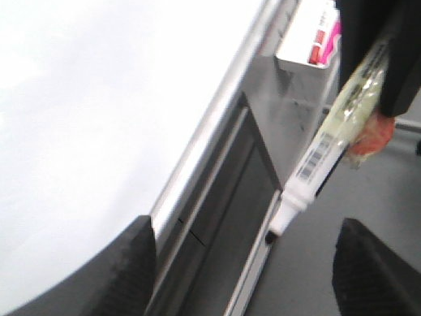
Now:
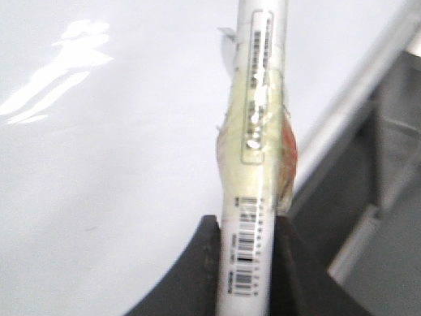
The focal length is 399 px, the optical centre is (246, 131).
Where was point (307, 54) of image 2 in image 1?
[155, 97]
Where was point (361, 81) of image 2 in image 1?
[212, 107]
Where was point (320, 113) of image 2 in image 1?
[179, 144]
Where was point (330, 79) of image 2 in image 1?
[182, 113]
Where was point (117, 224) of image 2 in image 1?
out of view
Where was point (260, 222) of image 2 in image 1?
moved
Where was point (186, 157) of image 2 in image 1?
[55, 219]
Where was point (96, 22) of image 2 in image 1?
out of view
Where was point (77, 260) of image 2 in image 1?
out of view
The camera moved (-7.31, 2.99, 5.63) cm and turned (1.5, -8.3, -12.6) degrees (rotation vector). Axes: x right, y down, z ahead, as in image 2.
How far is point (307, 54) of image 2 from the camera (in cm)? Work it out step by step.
Match in image 1: (155, 97)
Lens distortion: small
With the camera's turn undone = (155, 97) rotated by (-1.5, 8.3, 12.6) degrees = (222, 96)
Parallax in x = 222 - 307 = -85 px
Pixels from centre = 222 - 246 = -24 px
Depth = (focal length * move right - pixels from centre * move ahead) / parallax = (399 * (-7.31) - (-24) * 5.63) / (-85) = (-2916.69 - (-135.12)) / (-85) = -2781.57 / (-85) = 32.7 cm
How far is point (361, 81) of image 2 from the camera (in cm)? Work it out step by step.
Match in image 1: (212, 107)
Lens distortion: small
With the camera's turn undone = (212, 107) rotated by (-1.5, 8.3, 12.6) degrees = (274, 117)
Parallax in x = 274 - 361 = -87 px
Pixels from centre = 274 - 246 = 28 px
Depth = (focal length * move right - pixels from centre * move ahead) / parallax = (399 * (-7.31) - 28 * 5.63) / (-87) = (-2916.69 - 157.64) / (-87) = -3074.33 / (-87) = 35.3 cm
